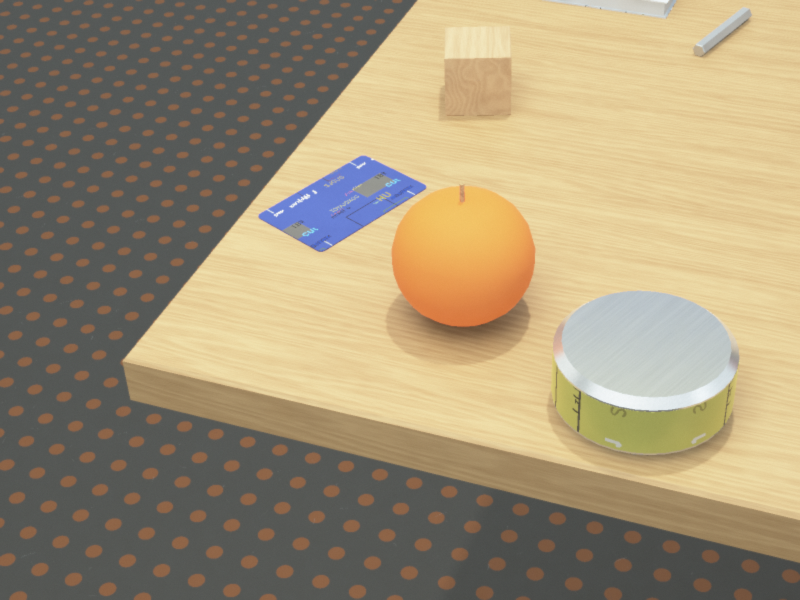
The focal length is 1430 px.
### Which has the larger depth value, the can at [644, 372] or the block at [477, 71]?
the block

### Estimate the distance between the camera and the point at [691, 521].
0.638 metres

### Give the range difference of the point at [224, 10] relative to the card at [341, 203].
2.315 metres

### Which one is less deep in the scene, the point at [338, 197] or the point at [448, 301]?
the point at [448, 301]

### So how far away from us is the point at [469, 206] in this picture?
0.692 metres

